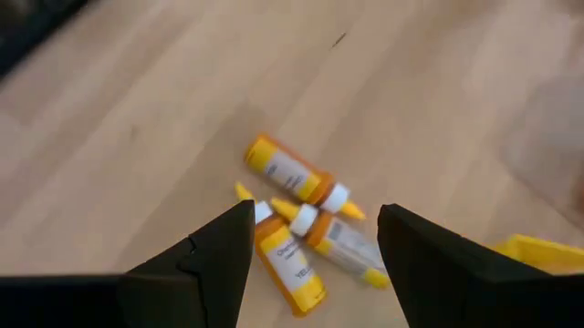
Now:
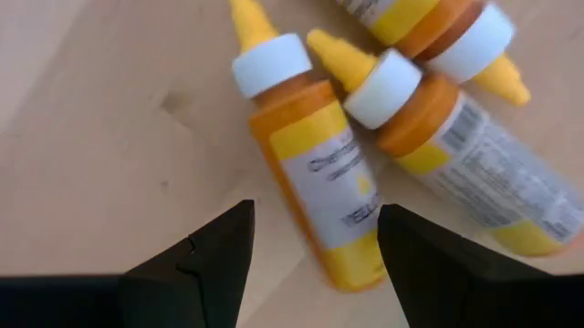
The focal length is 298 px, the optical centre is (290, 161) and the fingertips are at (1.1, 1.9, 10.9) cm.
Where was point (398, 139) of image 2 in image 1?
[312, 239]
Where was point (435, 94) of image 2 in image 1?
[323, 219]
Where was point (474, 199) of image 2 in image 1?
[348, 262]
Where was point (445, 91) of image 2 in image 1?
[327, 217]
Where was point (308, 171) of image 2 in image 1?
[277, 255]
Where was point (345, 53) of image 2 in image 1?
[286, 206]
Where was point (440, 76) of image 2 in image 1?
[324, 212]
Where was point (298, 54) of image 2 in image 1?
[268, 210]
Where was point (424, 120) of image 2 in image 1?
[321, 230]
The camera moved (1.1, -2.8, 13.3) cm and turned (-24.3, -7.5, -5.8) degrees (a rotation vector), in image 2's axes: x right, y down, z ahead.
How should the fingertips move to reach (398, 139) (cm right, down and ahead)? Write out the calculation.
In image 1: (312, 239)
Lens distortion: small
With the camera's turn undone = (312, 239) rotated by (24.3, 7.5, 5.8) degrees = (350, 115)
Disparity in x = 350 - 398 = -48 px
Pixels from centre = 350 - 290 = 60 px
Depth = (focal length * move right - pixels from centre * move ahead) / disparity = (298 * 1.1 - 60 * 13.3) / (-48) = (327.8 - 798) / (-48) = -470.2 / (-48) = 9.8 cm
Right of the camera = (x - centre x) * depth / focal length = (398 - 290) * 9.8 / 298 = 3.6 cm
Down from the camera = (y - centre y) * depth / focal length = (139 - 161) * 9.8 / 298 = -0.7 cm
Offset = (right, down, depth) - fingertips = (3.6, -0.7, 9.8) - (1.1, 1.9, 10.9) = (2.5, -2.6, -1.1) cm
Between the fingers? no
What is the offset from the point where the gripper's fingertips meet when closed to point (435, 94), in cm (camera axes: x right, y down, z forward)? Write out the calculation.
In image 1: (323, 219)
Lens distortion: small
With the camera's turn undone = (323, 219) rotated by (24.3, 7.5, 5.8) degrees = (364, 96)
Disparity in x = 364 - 435 = -71 px
Pixels from centre = 364 - 290 = 74 px
Depth = (focal length * move right - pixels from centre * move ahead) / disparity = (298 * 1.1 - 74 * 13.3) / (-71) = (327.8 - 984.2) / (-71) = -656.4 / (-71) = 9.2 cm
Right of the camera = (x - centre x) * depth / focal length = (435 - 290) * 9.2 / 298 = 4.5 cm
Down from the camera = (y - centre y) * depth / focal length = (94 - 161) * 9.2 / 298 = -2.1 cm
Offset = (right, down, depth) - fingertips = (4.5, -2.1, 9.2) - (1.1, 1.9, 10.9) = (3.4, -4.0, -1.7) cm
Between the fingers? no
